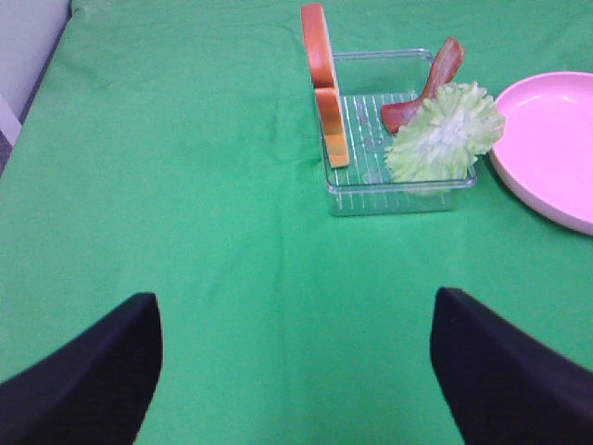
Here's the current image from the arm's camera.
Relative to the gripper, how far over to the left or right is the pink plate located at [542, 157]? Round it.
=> 26 cm to the right, more or less.
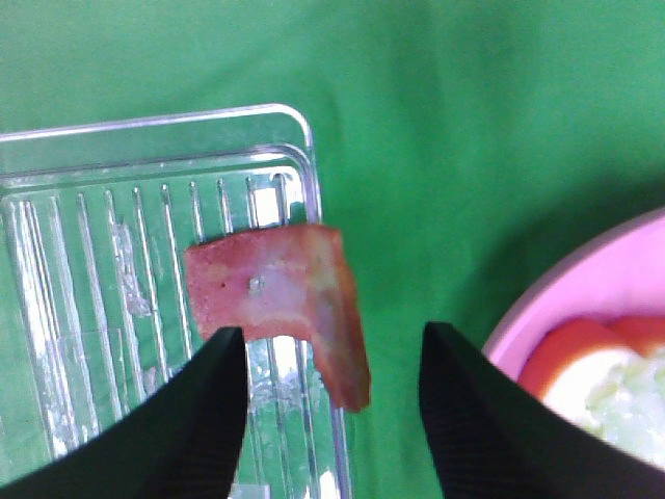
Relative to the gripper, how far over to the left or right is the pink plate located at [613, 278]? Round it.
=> 10 cm to the right, more or less.
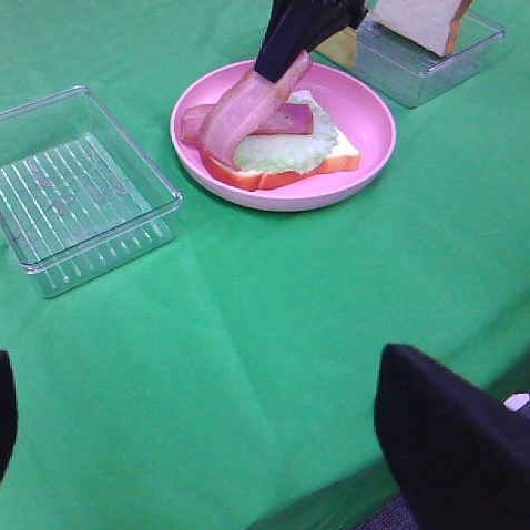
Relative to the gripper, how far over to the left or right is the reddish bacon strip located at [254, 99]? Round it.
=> 6 cm to the right, more or less.
